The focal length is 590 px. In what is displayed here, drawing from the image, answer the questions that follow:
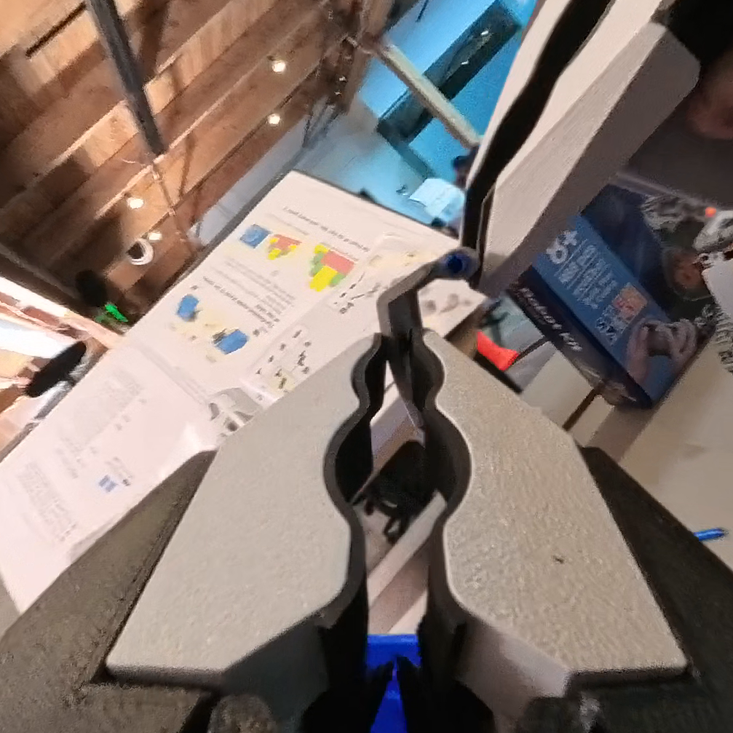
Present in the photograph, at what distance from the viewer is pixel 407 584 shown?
59.0 centimetres

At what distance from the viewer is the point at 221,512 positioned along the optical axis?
8.4 cm

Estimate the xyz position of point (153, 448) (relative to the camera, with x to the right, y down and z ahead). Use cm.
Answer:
(-17.0, 6.9, 48.3)

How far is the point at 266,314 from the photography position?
521mm

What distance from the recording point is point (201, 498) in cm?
8.6

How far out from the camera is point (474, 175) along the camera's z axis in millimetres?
154

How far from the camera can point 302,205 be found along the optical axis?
0.58 metres

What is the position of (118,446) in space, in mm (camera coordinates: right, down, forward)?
(-205, 70, 501)

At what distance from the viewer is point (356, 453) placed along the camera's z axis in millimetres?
101

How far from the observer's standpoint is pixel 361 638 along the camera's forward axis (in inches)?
3.06

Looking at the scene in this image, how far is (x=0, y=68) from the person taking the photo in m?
3.79

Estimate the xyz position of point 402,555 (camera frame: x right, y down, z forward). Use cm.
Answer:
(4.3, 21.9, 65.6)
